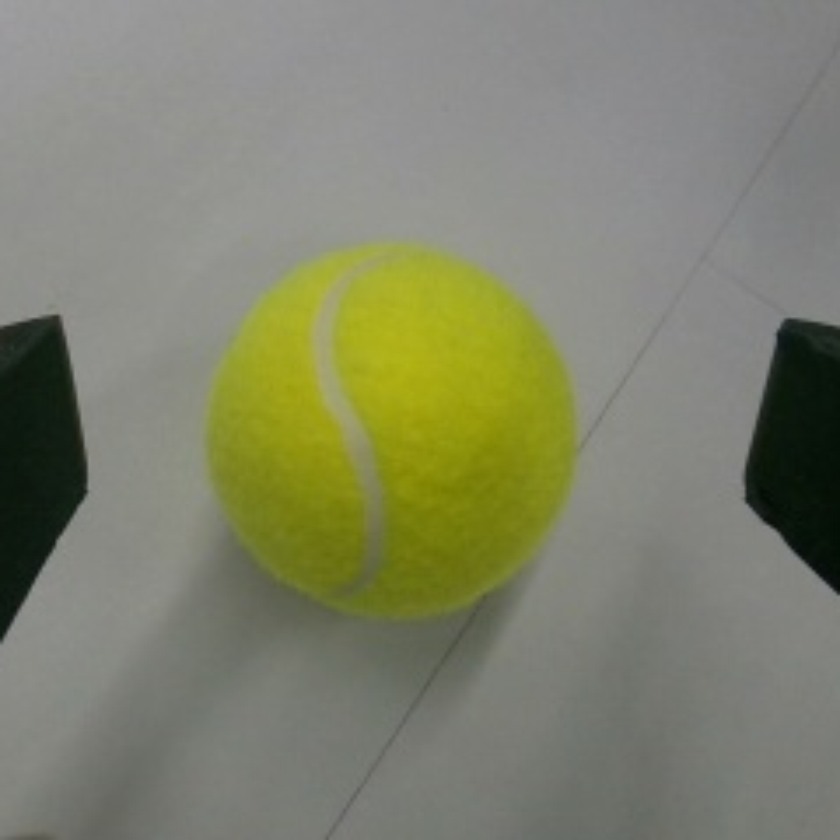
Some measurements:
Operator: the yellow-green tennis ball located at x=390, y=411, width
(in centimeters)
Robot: I'd estimate 5.8 centimeters.
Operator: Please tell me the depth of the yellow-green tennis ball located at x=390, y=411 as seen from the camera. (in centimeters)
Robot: About 10.9 centimeters from the camera.
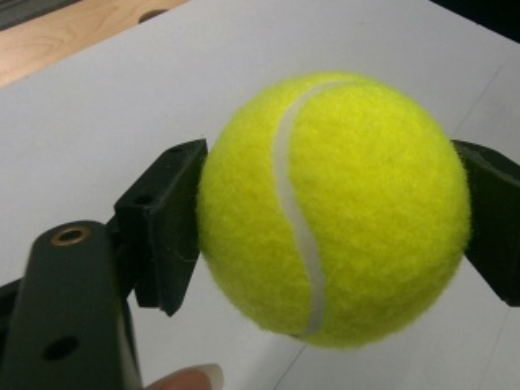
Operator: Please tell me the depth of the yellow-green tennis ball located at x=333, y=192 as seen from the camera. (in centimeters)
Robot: About 7.1 centimeters from the camera.
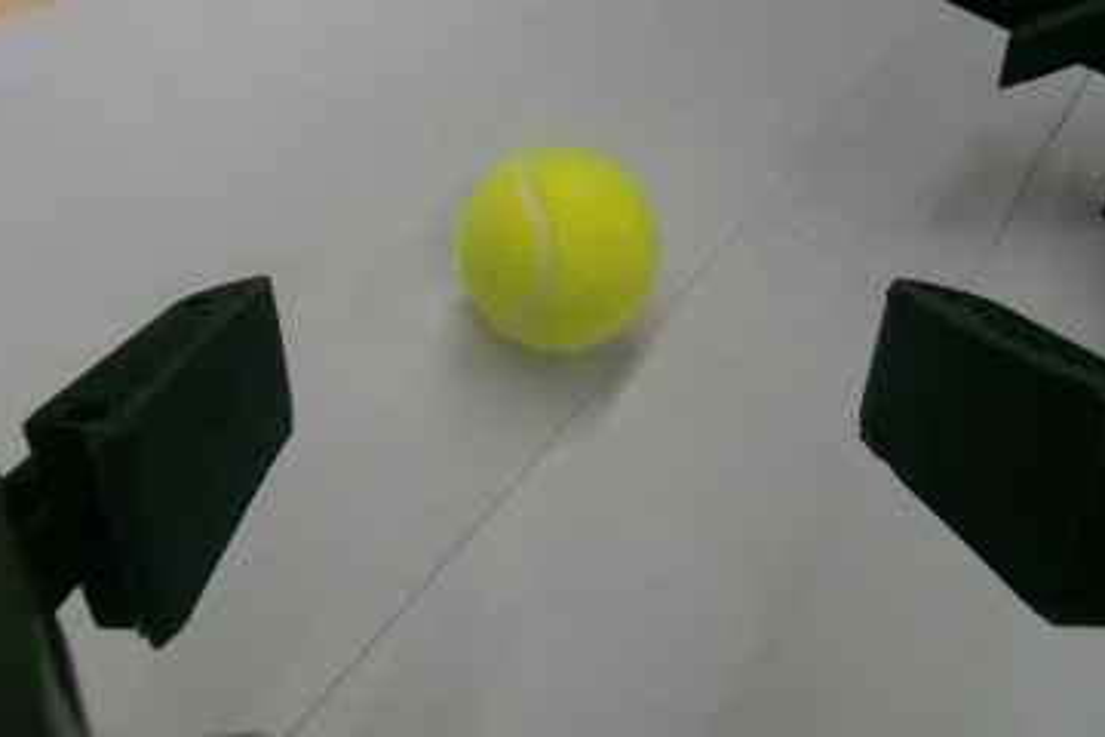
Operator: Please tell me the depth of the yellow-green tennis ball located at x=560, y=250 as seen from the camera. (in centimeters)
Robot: About 19.2 centimeters from the camera.
